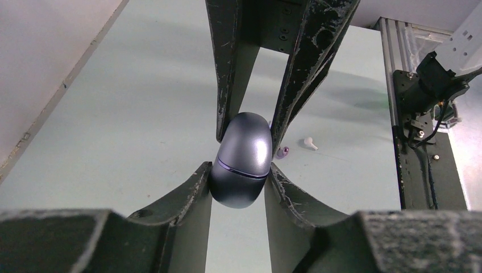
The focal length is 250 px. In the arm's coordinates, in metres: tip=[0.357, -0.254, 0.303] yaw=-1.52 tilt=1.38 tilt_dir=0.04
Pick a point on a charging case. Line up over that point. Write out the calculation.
Charging case: pixel (241, 160)
Spot straight below the gripper: (232, 234)
Error right in the picture ≈ 0.000 m
Error up in the picture ≈ -0.009 m (measured in the arm's xy plane; from this camera angle, the point appears above the landing spot)
Picture right, in the arm's axes = (cos(yaw), sin(yaw)) = (cos(-1.52), sin(-1.52)) = (0.051, -0.999)
Picture up, in the arm's axes = (-sin(yaw), cos(yaw)) = (0.999, 0.051)
Move = error right × picture right + error up × picture up = 0.000 × (0.051, -0.999) + (-0.009) × (0.999, 0.051) = (-0.009, 0.000) m
Target = tip + move = (0.357, -0.254) + (-0.009, 0.000) = (0.348, -0.254) m
Distance to move = √((-0.009)² + 0.000²) = 0.009 m
Lined up to begin with (within 0.02 m)? 0.009 < 0.02, so yes
